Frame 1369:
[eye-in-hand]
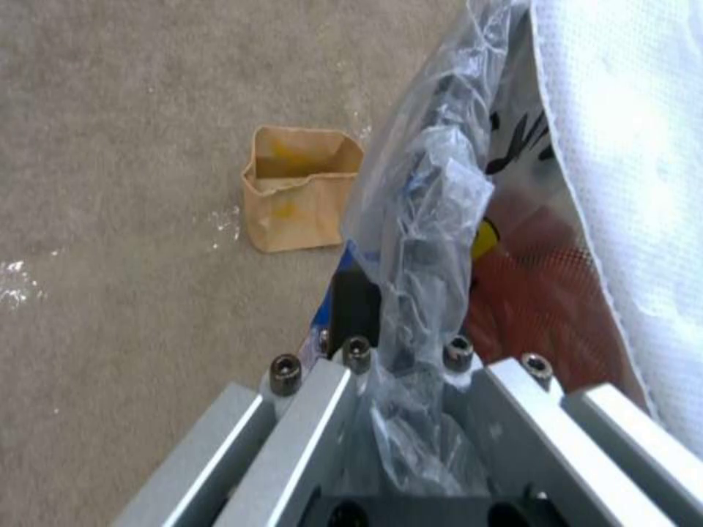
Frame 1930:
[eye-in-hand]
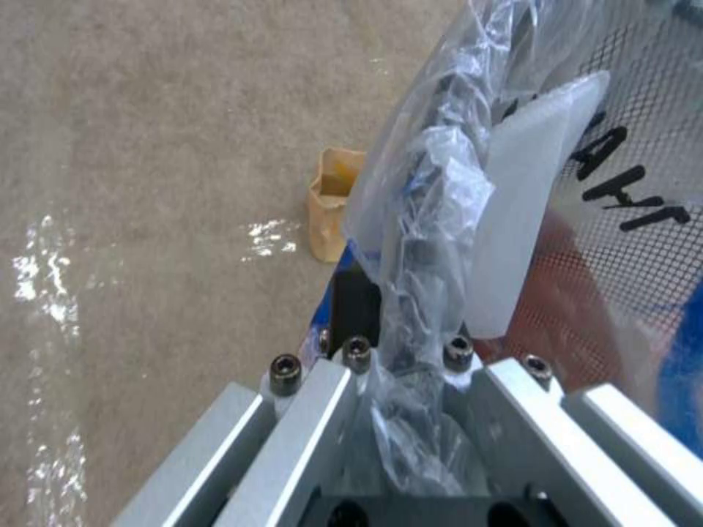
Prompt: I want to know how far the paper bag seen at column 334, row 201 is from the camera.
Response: I'd estimate 53.1 cm.

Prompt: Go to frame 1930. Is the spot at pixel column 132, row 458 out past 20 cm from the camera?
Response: Yes

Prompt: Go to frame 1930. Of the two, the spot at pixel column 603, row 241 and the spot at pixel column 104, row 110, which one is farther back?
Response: The spot at pixel column 104, row 110 is farther.

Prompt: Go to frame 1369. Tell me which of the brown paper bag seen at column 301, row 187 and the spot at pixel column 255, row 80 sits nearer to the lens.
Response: The brown paper bag seen at column 301, row 187 is nearer the lens.

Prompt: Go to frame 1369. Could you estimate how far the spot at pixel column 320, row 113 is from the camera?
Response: The depth is 61.0 cm.

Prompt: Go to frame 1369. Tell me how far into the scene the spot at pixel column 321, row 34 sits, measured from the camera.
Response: The camera is 68.1 cm from the spot at pixel column 321, row 34.

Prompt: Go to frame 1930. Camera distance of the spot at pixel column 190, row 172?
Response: The camera is 50.0 cm from the spot at pixel column 190, row 172.

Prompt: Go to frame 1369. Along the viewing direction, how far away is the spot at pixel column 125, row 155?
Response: Somewhere near 45.3 cm.

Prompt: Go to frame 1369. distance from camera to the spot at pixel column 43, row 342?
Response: I'd say 35.5 cm.

